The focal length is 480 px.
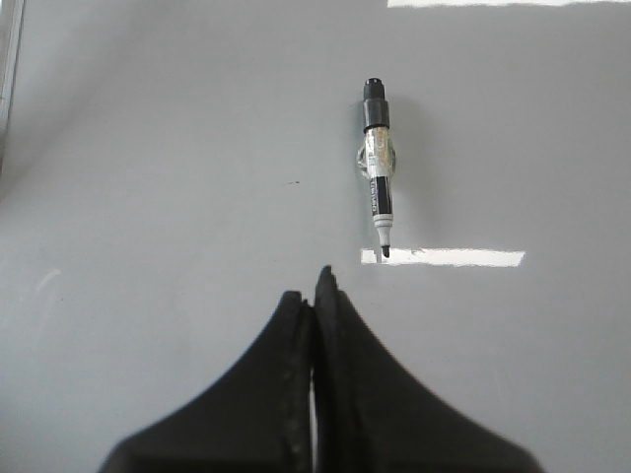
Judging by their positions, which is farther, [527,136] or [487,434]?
[527,136]

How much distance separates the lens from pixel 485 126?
0.384 metres

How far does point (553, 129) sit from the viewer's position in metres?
0.382

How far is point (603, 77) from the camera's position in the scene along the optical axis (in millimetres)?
389

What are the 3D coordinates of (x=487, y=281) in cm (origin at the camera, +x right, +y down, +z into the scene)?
(12.8, 5.0, 36.2)

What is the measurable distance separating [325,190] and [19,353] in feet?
0.845

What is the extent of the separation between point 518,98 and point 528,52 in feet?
0.132

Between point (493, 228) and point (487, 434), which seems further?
point (493, 228)

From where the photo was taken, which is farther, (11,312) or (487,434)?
(11,312)

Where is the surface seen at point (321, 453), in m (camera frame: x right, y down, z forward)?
(0.001, 0.047, 0.095)

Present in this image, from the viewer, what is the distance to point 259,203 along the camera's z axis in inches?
14.81

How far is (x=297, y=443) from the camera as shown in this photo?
0.205ft

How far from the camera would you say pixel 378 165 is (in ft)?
1.159

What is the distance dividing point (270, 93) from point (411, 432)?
0.356 m

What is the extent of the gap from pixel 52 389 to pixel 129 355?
6.0 cm

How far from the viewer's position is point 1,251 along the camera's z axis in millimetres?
373

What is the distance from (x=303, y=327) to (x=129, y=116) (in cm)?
33.6

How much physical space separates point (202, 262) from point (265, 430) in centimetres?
31.9

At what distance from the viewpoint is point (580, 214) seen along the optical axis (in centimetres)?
37.0

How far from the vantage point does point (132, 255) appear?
1.218 feet

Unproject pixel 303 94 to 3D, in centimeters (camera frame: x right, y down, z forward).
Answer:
(-1.1, -9.7, 39.1)

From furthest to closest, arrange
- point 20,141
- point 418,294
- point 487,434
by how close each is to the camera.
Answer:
1. point 20,141
2. point 418,294
3. point 487,434

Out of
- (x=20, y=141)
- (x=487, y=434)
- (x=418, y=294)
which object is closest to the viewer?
(x=487, y=434)
